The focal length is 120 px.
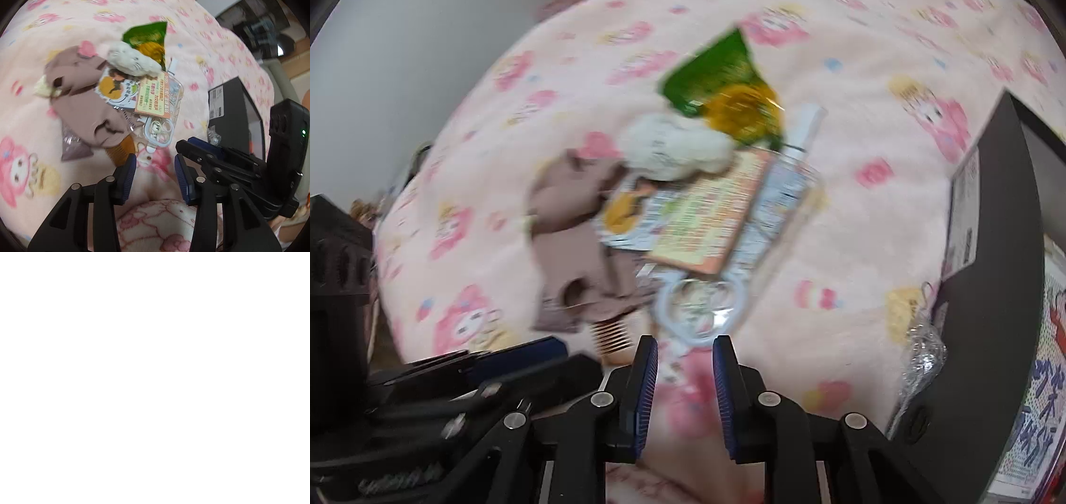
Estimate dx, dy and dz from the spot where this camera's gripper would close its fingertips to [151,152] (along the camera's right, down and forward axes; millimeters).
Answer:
(-3, 6, 50)

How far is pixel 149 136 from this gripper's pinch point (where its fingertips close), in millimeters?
49

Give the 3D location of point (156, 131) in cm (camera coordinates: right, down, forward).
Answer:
(0.4, 0.8, 18.2)

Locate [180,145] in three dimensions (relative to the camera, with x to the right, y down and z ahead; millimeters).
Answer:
(31, 23, 141)

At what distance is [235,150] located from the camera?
14.0 cm

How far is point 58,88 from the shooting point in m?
0.11

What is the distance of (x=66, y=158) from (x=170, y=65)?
27.6cm

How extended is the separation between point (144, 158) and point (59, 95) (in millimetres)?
152

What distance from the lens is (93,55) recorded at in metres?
0.16

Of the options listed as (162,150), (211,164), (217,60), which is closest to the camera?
(211,164)

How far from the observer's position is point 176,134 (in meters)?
0.20

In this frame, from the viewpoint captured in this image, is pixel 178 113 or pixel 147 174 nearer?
pixel 147 174

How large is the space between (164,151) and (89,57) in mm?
202

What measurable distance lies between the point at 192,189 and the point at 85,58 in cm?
21.4

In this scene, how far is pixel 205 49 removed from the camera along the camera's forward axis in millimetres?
346

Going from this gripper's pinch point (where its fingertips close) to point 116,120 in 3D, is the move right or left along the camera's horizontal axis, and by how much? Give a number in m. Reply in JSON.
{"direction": "left", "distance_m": 0.049}

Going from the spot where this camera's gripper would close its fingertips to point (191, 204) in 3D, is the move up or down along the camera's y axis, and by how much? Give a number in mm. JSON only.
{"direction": "down", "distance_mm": 18}

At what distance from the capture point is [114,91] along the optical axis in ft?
0.54

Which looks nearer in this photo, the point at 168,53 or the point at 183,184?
the point at 183,184

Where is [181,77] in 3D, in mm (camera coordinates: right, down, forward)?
(66, -117, 261)

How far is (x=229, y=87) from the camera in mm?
258

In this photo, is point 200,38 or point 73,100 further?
point 200,38

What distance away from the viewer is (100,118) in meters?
0.13

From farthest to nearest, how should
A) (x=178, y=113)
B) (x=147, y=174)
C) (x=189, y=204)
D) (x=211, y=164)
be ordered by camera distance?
(x=178, y=113) > (x=147, y=174) > (x=211, y=164) > (x=189, y=204)

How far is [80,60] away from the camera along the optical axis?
0.13 m

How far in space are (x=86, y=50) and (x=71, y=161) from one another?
180mm
